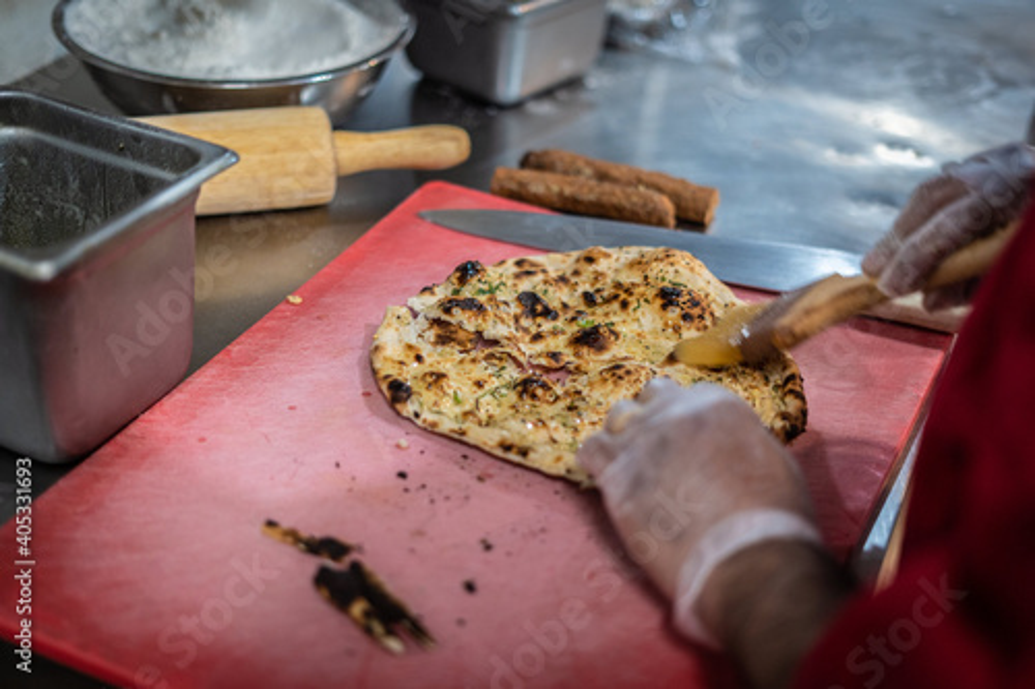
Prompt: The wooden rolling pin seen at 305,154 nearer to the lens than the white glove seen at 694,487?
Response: no

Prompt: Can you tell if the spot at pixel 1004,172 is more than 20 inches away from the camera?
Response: yes

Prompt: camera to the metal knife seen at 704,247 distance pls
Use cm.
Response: 97.6 centimetres

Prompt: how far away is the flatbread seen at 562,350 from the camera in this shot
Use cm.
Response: 86.7 centimetres

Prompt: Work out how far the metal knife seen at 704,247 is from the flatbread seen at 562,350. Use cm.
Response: 16.1 centimetres

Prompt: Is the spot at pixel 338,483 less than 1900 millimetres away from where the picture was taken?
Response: yes

